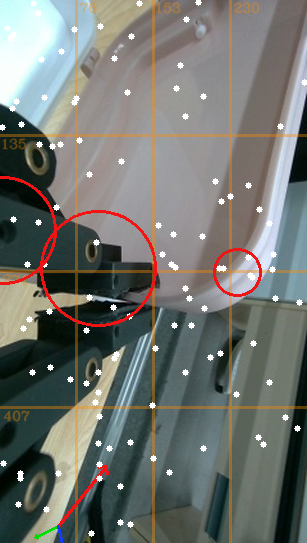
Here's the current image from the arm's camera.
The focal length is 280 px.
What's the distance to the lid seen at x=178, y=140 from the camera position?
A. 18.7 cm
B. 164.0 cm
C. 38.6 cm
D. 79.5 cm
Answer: A
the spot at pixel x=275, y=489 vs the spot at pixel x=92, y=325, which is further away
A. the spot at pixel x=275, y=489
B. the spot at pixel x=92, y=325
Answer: A
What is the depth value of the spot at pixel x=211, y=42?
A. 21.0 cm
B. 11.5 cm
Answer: A
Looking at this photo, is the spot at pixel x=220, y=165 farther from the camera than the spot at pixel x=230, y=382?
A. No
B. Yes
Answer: A
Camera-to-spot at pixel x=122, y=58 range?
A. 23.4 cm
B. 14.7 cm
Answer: A
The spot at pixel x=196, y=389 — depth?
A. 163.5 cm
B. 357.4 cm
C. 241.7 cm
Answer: A
